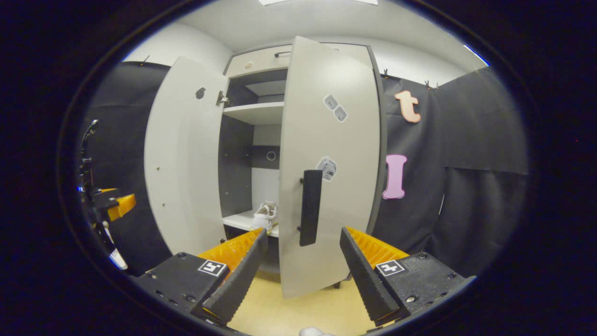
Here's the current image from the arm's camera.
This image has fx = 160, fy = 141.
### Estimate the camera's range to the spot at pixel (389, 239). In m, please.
0.835

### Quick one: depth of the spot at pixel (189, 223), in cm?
31.3

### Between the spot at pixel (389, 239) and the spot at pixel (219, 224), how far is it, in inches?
42.5

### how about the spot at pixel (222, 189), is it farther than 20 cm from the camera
Yes.

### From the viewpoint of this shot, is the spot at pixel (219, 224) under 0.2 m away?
No.

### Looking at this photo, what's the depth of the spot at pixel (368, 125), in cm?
32.1

